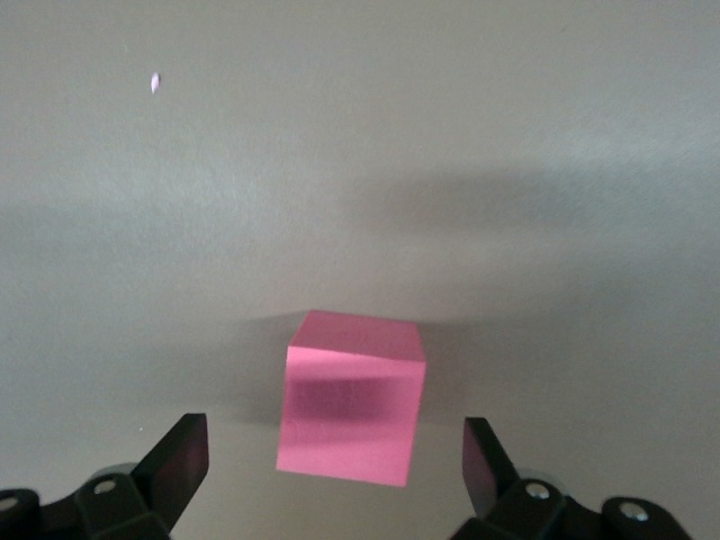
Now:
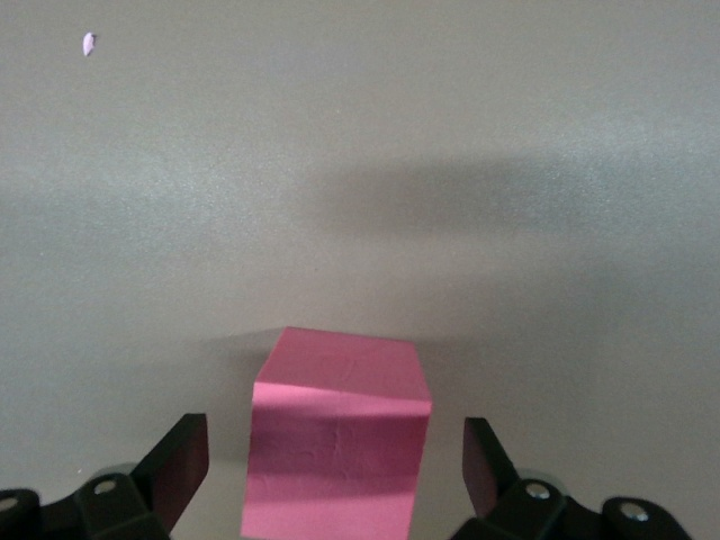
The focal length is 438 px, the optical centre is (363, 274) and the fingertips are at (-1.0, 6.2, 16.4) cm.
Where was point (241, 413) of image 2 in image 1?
[273, 380]
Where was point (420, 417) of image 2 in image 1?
[417, 376]
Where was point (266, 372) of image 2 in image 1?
[295, 341]
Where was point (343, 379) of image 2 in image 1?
[356, 347]
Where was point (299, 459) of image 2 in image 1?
[323, 407]
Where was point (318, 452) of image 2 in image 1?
[337, 402]
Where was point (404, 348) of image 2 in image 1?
[407, 326]
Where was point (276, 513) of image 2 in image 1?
[304, 452]
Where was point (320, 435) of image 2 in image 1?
[338, 389]
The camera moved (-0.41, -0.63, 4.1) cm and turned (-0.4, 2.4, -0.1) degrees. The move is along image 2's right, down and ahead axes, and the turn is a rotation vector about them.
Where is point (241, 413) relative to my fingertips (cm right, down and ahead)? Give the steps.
Same point in image 1: (273, 380)
Lens distortion: small
With the camera's turn undone = (273, 380) rotated by (0.4, -2.4, 0.1) degrees = (254, 378)
Parallax in y = 378 - 413 = -35 px
Pixels from centre = 378 - 274 = 104 px
Depth = (focal length * move down - pixels from centre * move ahead) / parallax = (438 * (-0.63) - 104 * 4.1) / (-35) = (-275.94 - 426.4) / (-35) = -702.34 / (-35) = 20.1 cm
Right of the camera = (x - centre x) * depth / focal length = (241 - 363) * 20.1 / 438 = -5.6 cm
Down from the camera = (y - centre y) * depth / focal length = (413 - 274) * 20.1 / 438 = 6.4 cm
Offset = (right, down, depth) - fingertips = (-5.6, 6.4, 20.1) - (-1.0, 6.2, 16.4) = (-4.6, 0.2, 3.7) cm
Between the fingers? no
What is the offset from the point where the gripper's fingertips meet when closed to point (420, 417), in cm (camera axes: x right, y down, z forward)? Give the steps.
Same point in image 1: (417, 376)
Lens distortion: small
With the camera's turn undone = (417, 376) rotated by (0.4, -2.4, 0.1) degrees = (398, 372)
Parallax in y = 372 - 417 = -45 px
Pixels from centre = 372 - 274 = 98 px
Depth = (focal length * move down - pixels from centre * move ahead) / parallax = (438 * (-0.63) - 98 * 4.1) / (-45) = (-275.94 - 401.8) / (-45) = -677.74 / (-45) = 15.1 cm
Right of the camera = (x - centre x) * depth / focal length = (420 - 363) * 15.1 / 438 = 2.0 cm
Down from the camera = (y - centre y) * depth / focal length = (417 - 274) * 15.1 / 438 = 4.9 cm
Offset = (right, down, depth) - fingertips = (2.0, 4.9, 15.1) - (-1.0, 6.2, 16.4) = (3.0, -1.3, -1.3) cm
Between the fingers? maybe
